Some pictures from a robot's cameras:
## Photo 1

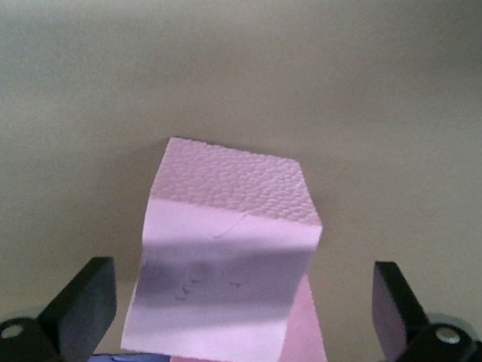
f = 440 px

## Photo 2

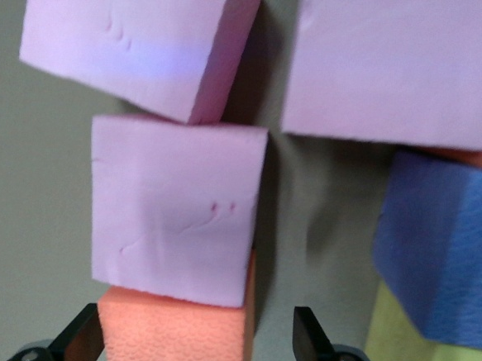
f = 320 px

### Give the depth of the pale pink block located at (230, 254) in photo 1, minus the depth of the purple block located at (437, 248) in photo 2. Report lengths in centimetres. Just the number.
4

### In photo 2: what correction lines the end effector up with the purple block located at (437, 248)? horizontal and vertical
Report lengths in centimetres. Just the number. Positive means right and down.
8, -5

